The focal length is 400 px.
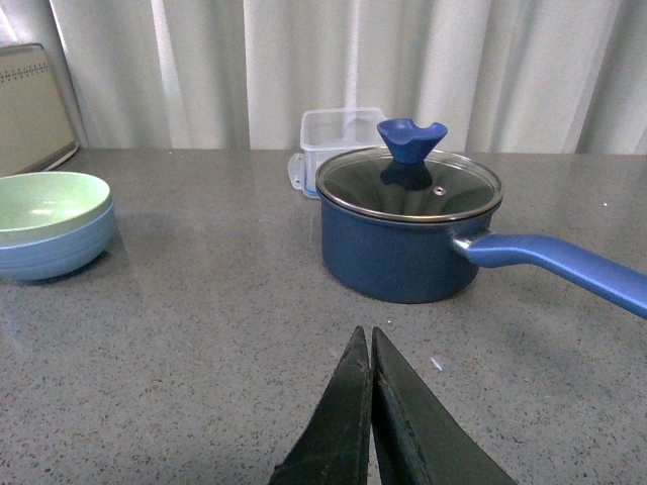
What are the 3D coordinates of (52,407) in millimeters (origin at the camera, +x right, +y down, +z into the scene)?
(-179, 106, 263)

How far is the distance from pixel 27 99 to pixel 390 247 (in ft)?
2.011

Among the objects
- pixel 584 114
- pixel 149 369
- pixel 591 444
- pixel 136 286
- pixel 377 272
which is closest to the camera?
pixel 591 444

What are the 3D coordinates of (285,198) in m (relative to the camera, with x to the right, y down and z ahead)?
(-0.052, -0.066, 0.549)

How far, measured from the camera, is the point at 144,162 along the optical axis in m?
0.681

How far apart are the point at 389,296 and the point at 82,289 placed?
283 mm

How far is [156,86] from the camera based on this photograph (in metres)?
0.692

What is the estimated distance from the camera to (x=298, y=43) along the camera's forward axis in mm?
654

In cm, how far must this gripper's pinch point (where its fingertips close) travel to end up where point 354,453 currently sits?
4.0

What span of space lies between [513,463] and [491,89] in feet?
2.095

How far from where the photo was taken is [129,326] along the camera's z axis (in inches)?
12.99

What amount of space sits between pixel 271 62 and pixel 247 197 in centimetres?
26.1

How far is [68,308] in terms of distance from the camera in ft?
1.145

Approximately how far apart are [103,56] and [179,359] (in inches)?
23.38

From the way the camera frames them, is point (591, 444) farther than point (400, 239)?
No

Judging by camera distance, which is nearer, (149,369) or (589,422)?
(589,422)

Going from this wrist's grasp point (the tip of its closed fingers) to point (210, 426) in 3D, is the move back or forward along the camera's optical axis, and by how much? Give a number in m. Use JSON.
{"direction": "forward", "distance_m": 0.150}

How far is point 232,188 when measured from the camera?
58.1 centimetres

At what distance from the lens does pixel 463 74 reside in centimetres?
66.0

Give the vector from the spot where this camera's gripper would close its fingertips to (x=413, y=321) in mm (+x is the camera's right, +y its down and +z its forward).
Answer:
(67, 40, 235)

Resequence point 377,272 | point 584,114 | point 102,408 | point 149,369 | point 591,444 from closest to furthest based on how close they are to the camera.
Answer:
point 591,444 < point 102,408 < point 149,369 < point 377,272 < point 584,114

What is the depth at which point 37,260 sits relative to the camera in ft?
1.143

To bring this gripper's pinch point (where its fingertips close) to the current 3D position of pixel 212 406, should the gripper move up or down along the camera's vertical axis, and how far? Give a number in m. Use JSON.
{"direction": "down", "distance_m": 0.082}

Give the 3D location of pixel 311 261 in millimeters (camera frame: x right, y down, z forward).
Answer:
(-12, 14, 415)

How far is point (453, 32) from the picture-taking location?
62.8cm

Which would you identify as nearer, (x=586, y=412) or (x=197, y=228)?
(x=586, y=412)
